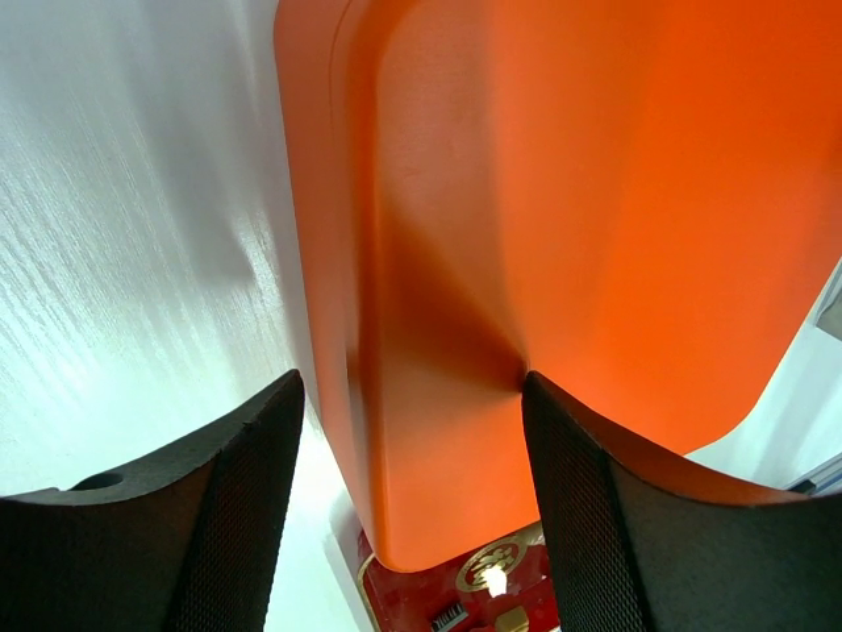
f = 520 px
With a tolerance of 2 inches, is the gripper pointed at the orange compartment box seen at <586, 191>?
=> No.
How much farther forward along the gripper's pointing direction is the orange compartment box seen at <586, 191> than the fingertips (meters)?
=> 0.012
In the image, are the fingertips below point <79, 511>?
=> No.
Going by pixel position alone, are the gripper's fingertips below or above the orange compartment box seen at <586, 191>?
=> Below.
